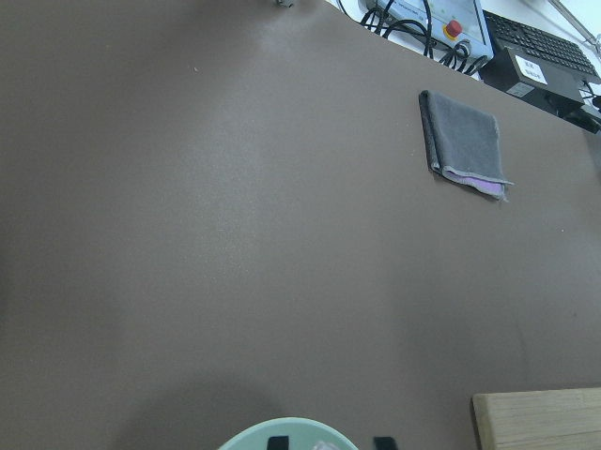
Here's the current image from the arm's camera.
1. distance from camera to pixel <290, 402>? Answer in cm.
31.3
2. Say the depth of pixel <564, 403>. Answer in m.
0.435
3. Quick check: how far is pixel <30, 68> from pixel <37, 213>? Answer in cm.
11.4
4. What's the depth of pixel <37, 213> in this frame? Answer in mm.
280
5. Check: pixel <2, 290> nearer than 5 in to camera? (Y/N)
N
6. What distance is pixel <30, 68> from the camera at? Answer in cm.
31.4
